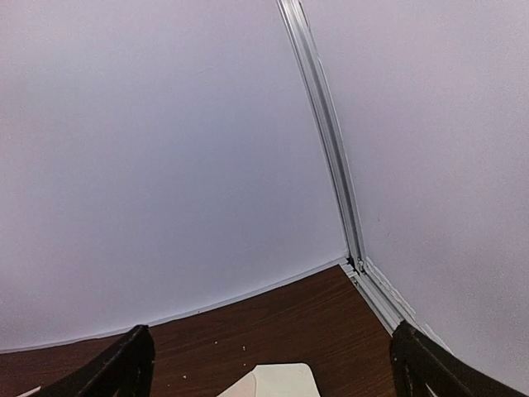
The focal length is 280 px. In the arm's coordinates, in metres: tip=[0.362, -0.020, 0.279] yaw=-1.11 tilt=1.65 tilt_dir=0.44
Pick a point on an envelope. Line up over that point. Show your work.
Envelope: pixel (276, 380)
Where the gripper would land: below the image
Error right in the image ≈ -0.081 m
Error up in the image ≈ 0.168 m
Image right, in the arm's axes = (cos(yaw), sin(yaw)) = (cos(-1.11), sin(-1.11)) = (0.445, -0.896)
Image up, in the arm's axes = (-sin(yaw), cos(yaw)) = (0.896, 0.445)
Move = error right * image right + error up * image up = -0.081 * (0.445, -0.896) + 0.168 * (0.896, 0.445) = (0.114, 0.147) m
Target = tip + move = (0.362, -0.020) + (0.114, 0.147) = (0.476, 0.127) m
Length of the move = sqrt(0.114^2 + 0.147^2) = 0.186 m
Lined up before moving (within 0.02 m)? 0.186 >= 0.02, so no
